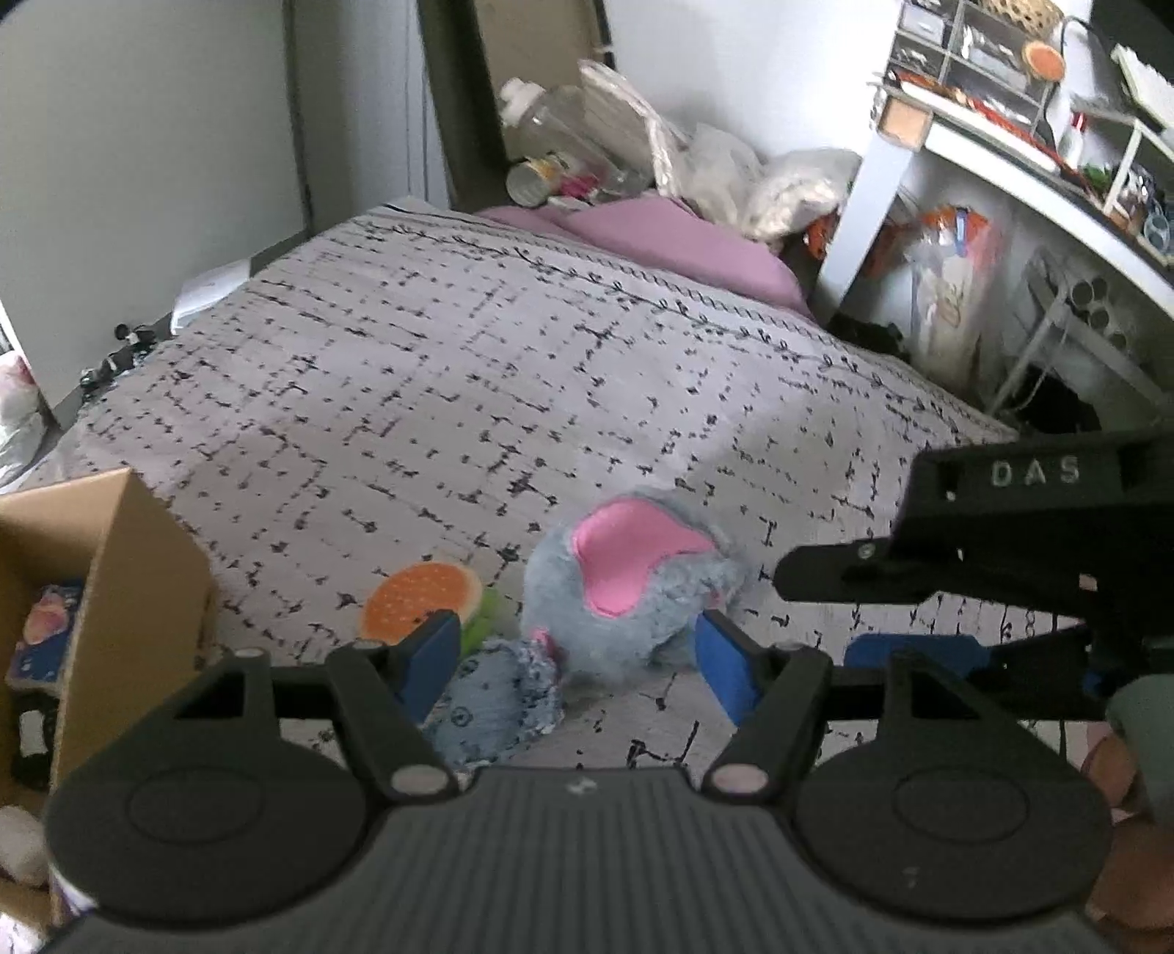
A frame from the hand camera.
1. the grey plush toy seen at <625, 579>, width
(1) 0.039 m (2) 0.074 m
(2)
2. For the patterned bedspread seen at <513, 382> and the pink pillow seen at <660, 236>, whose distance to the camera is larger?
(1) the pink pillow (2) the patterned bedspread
(1)
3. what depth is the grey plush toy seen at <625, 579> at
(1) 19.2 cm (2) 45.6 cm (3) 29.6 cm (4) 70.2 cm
(1)
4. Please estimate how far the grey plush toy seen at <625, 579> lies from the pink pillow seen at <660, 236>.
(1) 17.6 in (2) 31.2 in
(1)
